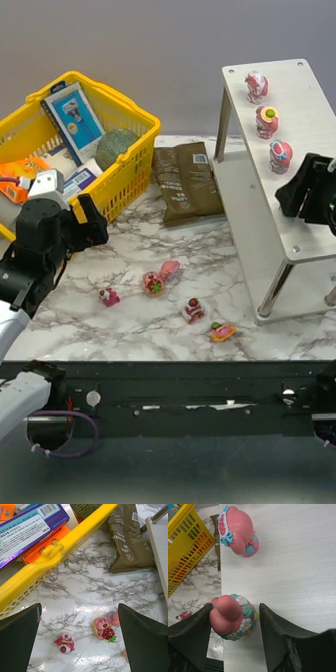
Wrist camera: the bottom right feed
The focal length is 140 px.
Should the hand be moved left or right to match up with the flower wreath @ x=246, y=625?
Options: right | left
=> right
